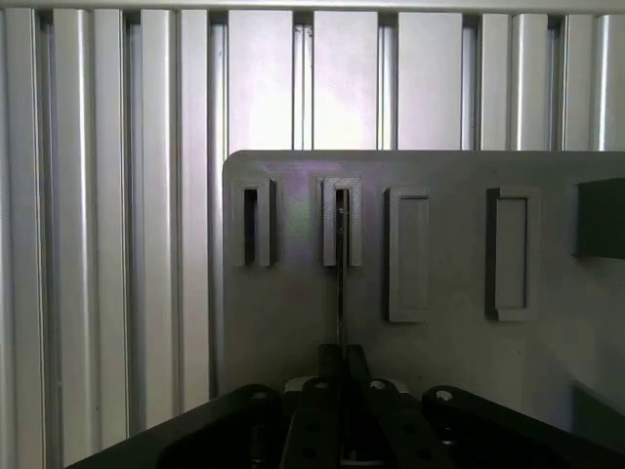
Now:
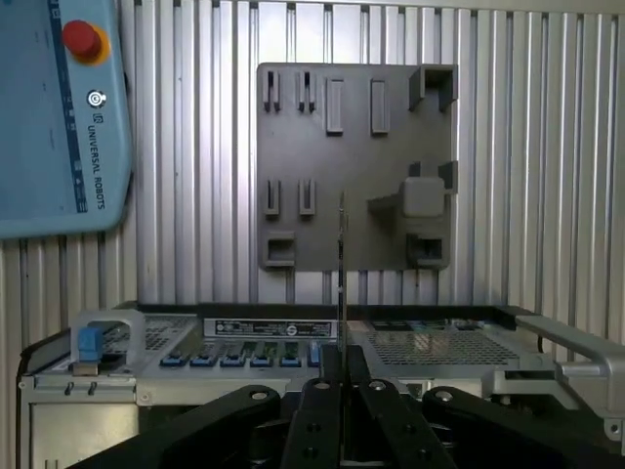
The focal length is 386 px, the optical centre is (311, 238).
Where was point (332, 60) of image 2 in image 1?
[396, 140]
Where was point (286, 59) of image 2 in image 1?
[291, 141]
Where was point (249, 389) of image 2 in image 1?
on the gripper
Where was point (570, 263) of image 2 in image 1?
out of view
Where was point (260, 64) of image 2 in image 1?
[231, 156]
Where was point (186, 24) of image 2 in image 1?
[64, 65]
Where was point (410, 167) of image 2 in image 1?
[580, 398]
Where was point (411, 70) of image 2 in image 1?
[581, 166]
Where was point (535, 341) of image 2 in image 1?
out of view
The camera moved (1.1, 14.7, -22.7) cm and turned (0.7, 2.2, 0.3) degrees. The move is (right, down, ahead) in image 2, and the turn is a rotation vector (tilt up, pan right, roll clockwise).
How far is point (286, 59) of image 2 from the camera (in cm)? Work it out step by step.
Match in image 1: (291, 141)
Lens distortion: small
With the camera's turn undone = (291, 141) rotated by (-0.7, -2.2, -0.3) degrees = (276, 146)
Disparity in y = 146 - 59 = 87 px
Pixels from centre = 146 - 238 = -92 px
Depth = (focal length × move down - pixels from centre × move ahead) / disparity = (386 × 14.7 - (-92) × (-22.7)) / 87 = (5674.2 - 2088.4) / 87 = 3585.8 / 87 = 41.2 cm
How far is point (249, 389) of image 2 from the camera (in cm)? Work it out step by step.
Match in image 1: it moves with the camera, so can't triangulate
Estimated depth ≈ 10.3 cm
